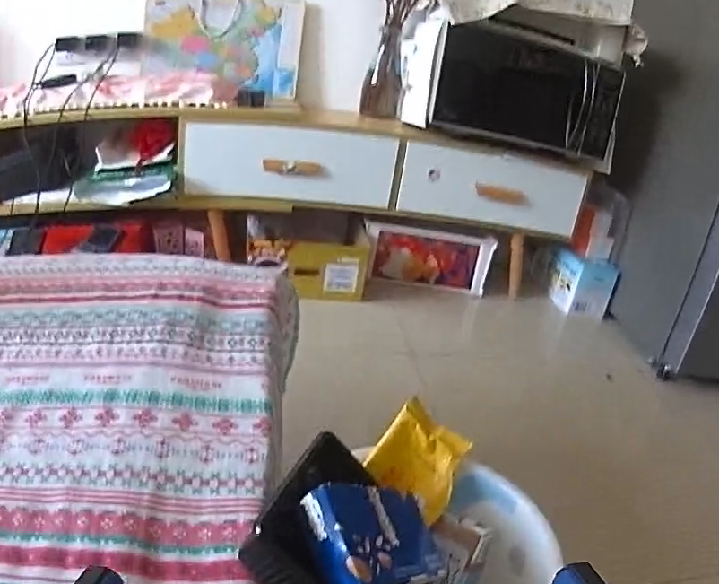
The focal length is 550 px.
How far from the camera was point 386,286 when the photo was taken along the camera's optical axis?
54.47 inches

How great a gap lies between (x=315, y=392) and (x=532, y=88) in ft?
2.683

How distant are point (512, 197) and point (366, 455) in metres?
1.053

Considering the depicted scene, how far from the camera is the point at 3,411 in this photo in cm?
33.7

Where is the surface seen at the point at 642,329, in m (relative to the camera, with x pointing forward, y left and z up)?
(1.292, -0.726, -0.065)

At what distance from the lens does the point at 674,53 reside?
3.852 ft

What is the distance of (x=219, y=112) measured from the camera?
112.7 cm

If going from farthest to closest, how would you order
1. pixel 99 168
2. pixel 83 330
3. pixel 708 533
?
pixel 99 168, pixel 708 533, pixel 83 330

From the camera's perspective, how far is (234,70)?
4.380 feet

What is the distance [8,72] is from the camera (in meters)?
1.215

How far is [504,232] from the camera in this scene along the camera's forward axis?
141.6cm

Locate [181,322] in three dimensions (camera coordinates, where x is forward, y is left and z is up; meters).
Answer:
(0.474, 0.157, -0.023)

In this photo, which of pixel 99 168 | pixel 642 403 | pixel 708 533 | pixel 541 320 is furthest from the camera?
pixel 541 320

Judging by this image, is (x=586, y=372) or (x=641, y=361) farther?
(x=641, y=361)

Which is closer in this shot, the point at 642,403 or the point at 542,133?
the point at 642,403

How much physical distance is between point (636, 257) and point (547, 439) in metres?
0.683

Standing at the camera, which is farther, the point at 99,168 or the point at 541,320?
the point at 541,320

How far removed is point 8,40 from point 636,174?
1710 millimetres

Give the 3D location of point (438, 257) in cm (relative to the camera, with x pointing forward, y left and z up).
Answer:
(138.6, -19.8, 8.9)

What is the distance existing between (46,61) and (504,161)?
1.161 metres

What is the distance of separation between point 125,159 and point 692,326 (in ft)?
4.423

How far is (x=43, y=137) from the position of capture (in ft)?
3.758

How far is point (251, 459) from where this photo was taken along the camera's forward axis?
13.40 inches
